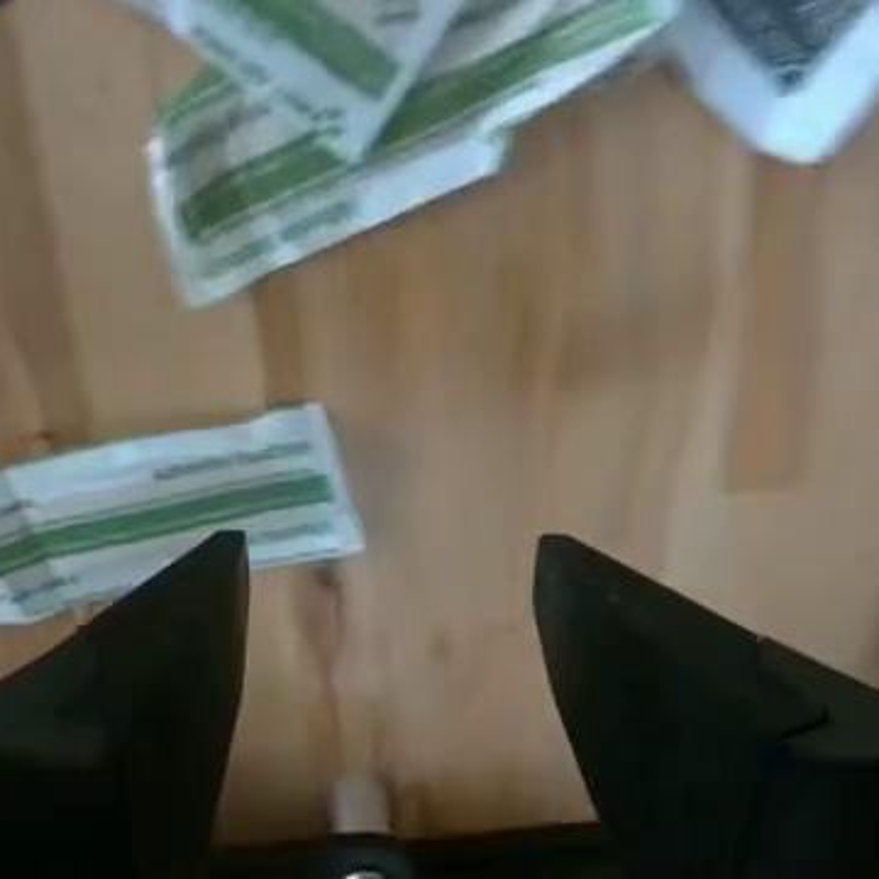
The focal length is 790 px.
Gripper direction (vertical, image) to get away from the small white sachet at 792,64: down.
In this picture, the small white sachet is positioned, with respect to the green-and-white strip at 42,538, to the right.
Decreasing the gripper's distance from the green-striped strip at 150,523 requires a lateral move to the left.
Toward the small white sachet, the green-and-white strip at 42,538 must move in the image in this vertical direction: up.
